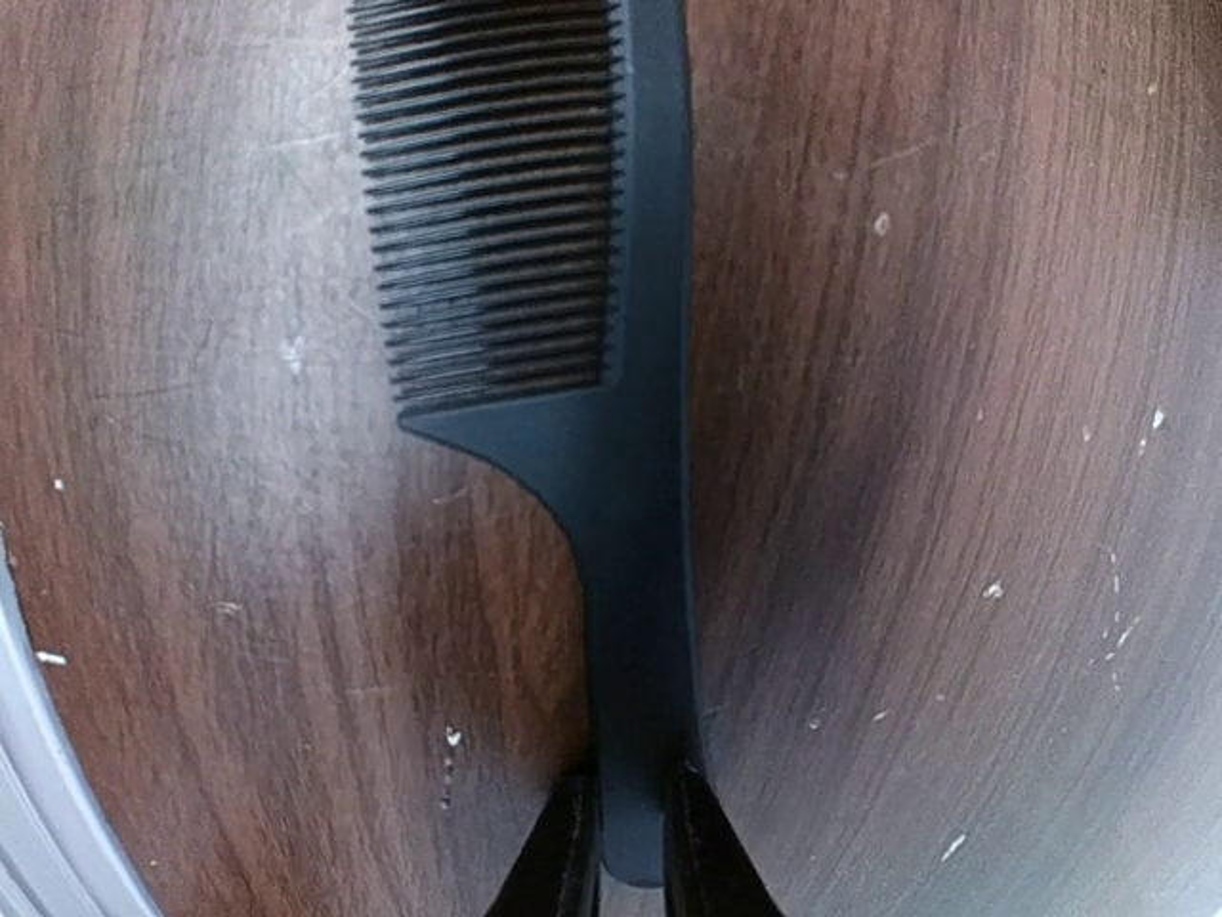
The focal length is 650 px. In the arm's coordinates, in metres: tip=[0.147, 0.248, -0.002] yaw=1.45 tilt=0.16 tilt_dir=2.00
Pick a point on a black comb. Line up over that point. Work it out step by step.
Black comb: pixel (527, 134)
Spot straight below the gripper: (629, 796)
Gap right in the image ≈ -0.009 m
Gap up in the image ≈ 0.093 m
Image right, in the arm's axes = (cos(yaw), sin(yaw)) = (cos(1.45), sin(1.45)) = (0.121, 0.993)
Image up, in the arm's axes = (-sin(yaw), cos(yaw)) = (-0.993, 0.121)
Move = gap right × image right + gap up × image up = -0.009 × (0.121, 0.993) + 0.093 × (-0.993, 0.121) = (-0.093, 0.002) m
Target = tip + move = (0.147, 0.248) + (-0.093, 0.002) = (0.054, 0.250) m
Length of the move = √((-0.093)² + 0.002²) = 0.093 m
Already lined up (within 0.02 m)? 0.093 ≥ 0.02, so no
